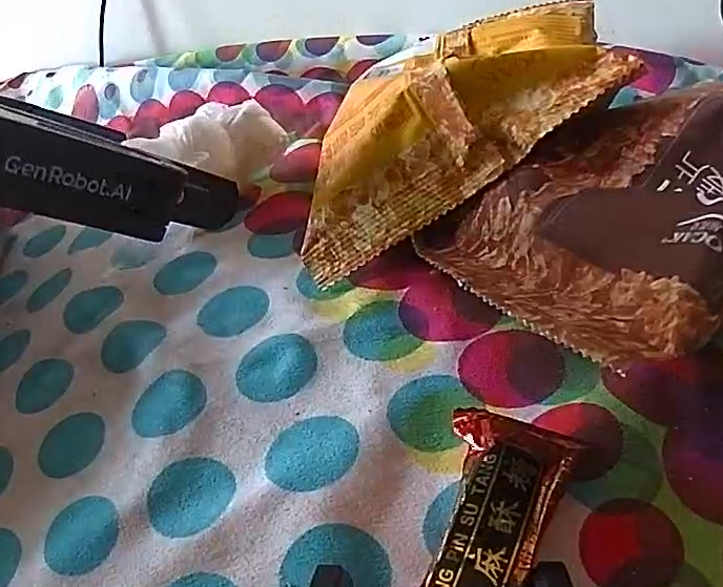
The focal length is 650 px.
Depth-wise, of the point at x=614, y=149 and the point at x=596, y=549, the nearer is the point at x=596, y=549.
The distance between the camera and the point at x=467, y=108 comes out to eighteen centimetres.
Of the pair the point at x=469, y=553 and the point at x=225, y=409, the one farther out is the point at x=225, y=409.
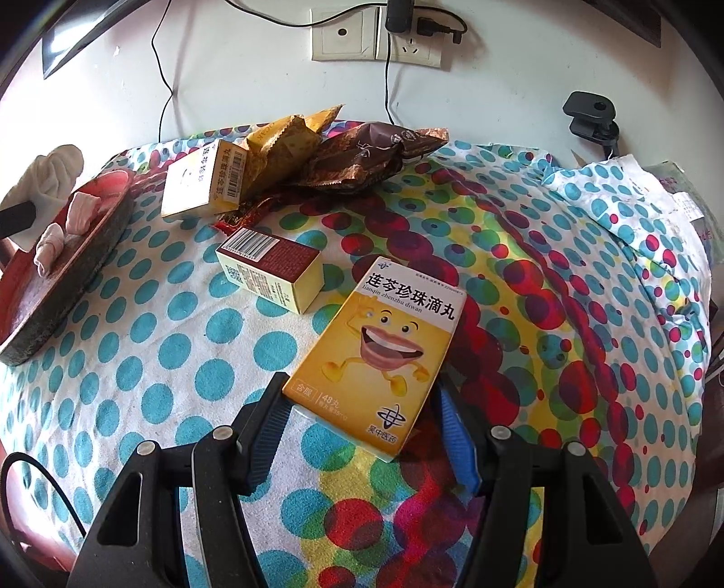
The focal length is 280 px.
Depth-wise, of the point at x=589, y=330 and the point at x=255, y=385, the nearer is the point at x=255, y=385.
The distance between the camera and the point at x=425, y=416 comes out to thirteen centimetres.
Of the pair the point at x=223, y=229 and the point at x=233, y=267, the one farther out is the point at x=223, y=229.
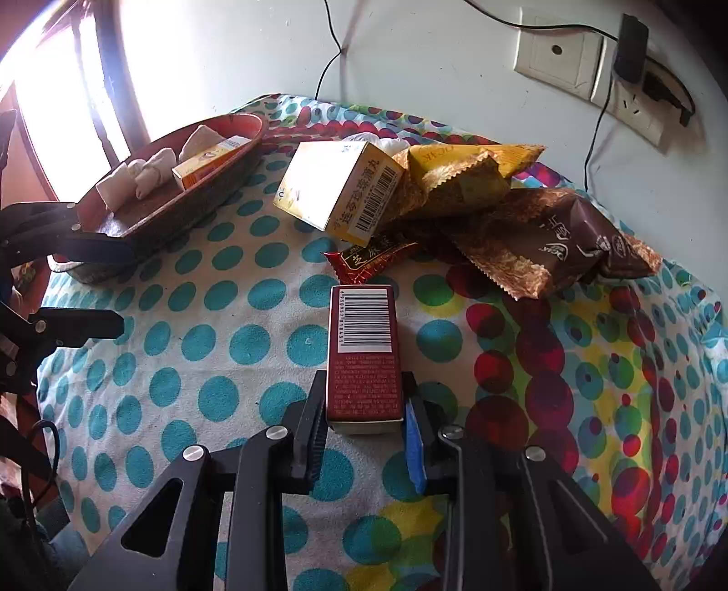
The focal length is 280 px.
Depth-wise, of the point at x=503, y=362 and the point at x=283, y=296, the nearer is the point at x=503, y=362.
The distance between the camera and the point at x=231, y=267 comes out to eighteen centimetres.
Of the pair the point at x=488, y=106 and the point at x=152, y=410, the one farther out is the point at x=488, y=106.
